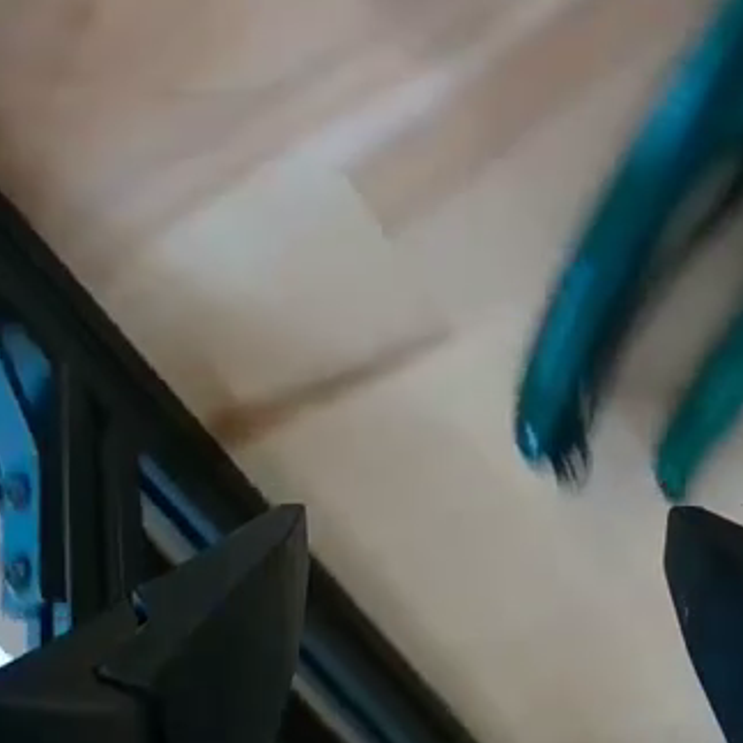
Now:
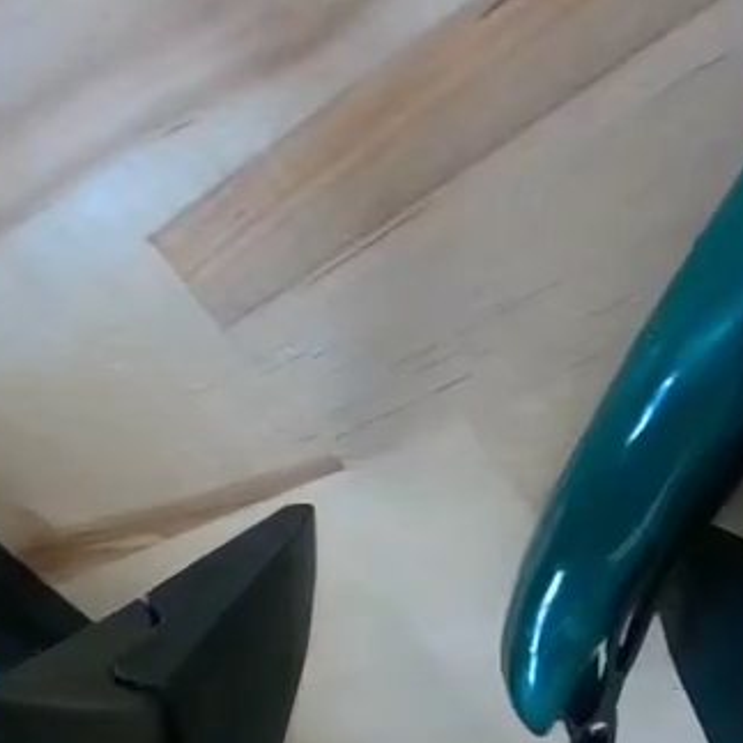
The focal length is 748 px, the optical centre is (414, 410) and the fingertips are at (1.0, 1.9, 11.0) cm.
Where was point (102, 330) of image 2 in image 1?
[304, 238]
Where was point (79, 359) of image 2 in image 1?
[285, 262]
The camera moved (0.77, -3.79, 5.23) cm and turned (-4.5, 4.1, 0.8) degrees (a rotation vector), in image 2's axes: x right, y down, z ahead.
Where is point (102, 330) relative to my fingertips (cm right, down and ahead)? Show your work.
Match in image 1: (304, 238)
Lens distortion: small
Without the rotation = (304, 238) rotated by (4.5, -4.1, -0.8) degrees = (243, 174)
Disparity in y = 174 − 330 = -156 px
Pixels from centre = 174 − 410 = -236 px
Depth = (focal length × move down − pixels from centre × move ahead) ÷ disparity = (748 × (-3.79) − (-236) × 5.23) ÷ (-156) = (-2834.92 − (-1234.28)) ÷ (-156) = -1600.64 ÷ (-156) = 10.3 cm
Right of the camera = (x − centre x) × depth ÷ focal length = (102 − 414) × 10.3 ÷ 748 = -4.3 cm
Down from the camera = (y − centre y) × depth ÷ focal length = (330 − 410) × 10.3 ÷ 748 = -1.1 cm
Offset = (right, down, depth) − fingertips = (-4.3, -1.1, 10.3) − (1.0, 1.9, 11.0) = (-5.3, -3.0, -0.7) cm
Between the fingers? no
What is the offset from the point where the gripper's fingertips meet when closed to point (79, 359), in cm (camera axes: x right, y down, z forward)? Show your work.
Match in image 1: (285, 262)
Lens distortion: small
Without the rotation = (285, 262) rotated by (4.5, -4.1, -0.8) degrees = (223, 199)
Disparity in y = 199 − 359 = -160 px
Pixels from centre = 199 − 410 = -211 px
Depth = (focal length × move down − pixels from centre × move ahead) ÷ disparity = (748 × (-3.79) − (-211) × 5.23) ÷ (-160) = (-2834.92 − (-1103.53)) ÷ (-160) = -1731.39 ÷ (-160) = 10.8 cm
Right of the camera = (x − centre x) × depth ÷ focal length = (79 − 414) × 10.8 ÷ 748 = -4.8 cm
Down from the camera = (y − centre y) × depth ÷ focal length = (359 − 410) × 10.8 ÷ 748 = -0.7 cm
Offset = (right, down, depth) − fingertips = (-4.8, -0.7, 10.8) − (1.0, 1.9, 11.0) = (-5.8, -2.6, -0.2) cm
Between the fingers? no
